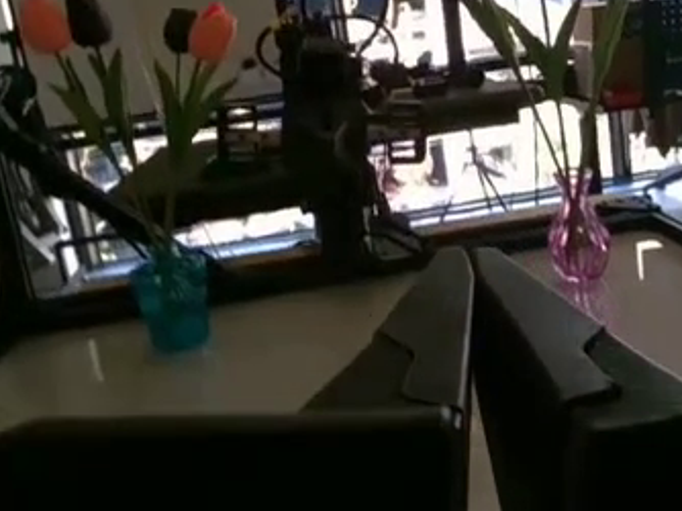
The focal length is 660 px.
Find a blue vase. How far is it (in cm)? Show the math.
Pixel: (170, 281)
Edge pixels: (168, 252), (172, 352)
Size in pixels = √((172 - 168)² + (352 - 252)²) = 100 px
Real size ≈ 9.5 cm
Depth = focal length · real size / size in pixels = 660 · 9.5 / 100 = 62.7 cm
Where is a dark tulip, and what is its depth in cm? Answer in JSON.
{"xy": [88, 19], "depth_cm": 52.6}
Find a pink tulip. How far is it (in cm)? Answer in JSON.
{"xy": [43, 25], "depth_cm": 50.6}
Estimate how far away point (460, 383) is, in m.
0.063
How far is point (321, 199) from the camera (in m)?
0.746
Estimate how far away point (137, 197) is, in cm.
61.5
